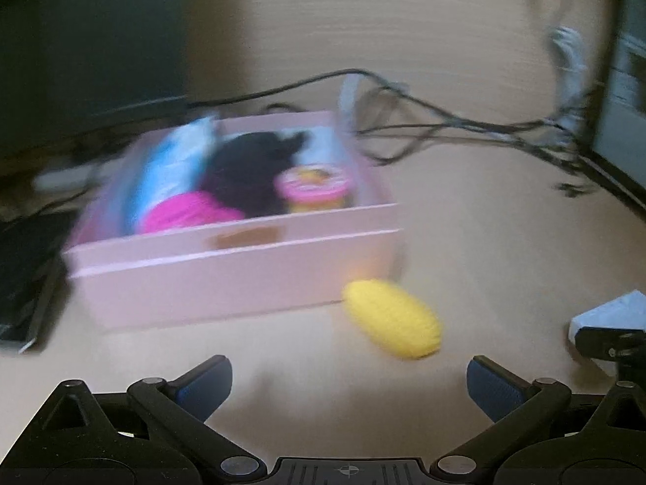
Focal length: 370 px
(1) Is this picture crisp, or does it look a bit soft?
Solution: Soft and slightly blurry
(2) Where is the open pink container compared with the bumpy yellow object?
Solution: The pink container is just behind and to the left of the yellow object.
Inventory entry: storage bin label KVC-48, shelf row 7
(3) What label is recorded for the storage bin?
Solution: KVC-48
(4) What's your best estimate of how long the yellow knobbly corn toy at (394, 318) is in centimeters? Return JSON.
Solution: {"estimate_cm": 6.6}
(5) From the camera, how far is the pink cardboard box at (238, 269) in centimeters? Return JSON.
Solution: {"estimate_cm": 19.6}
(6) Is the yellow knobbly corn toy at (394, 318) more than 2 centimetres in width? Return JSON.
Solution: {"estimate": true}
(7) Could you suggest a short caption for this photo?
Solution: Robot gripper facing a cluttered desk
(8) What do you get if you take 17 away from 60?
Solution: 43
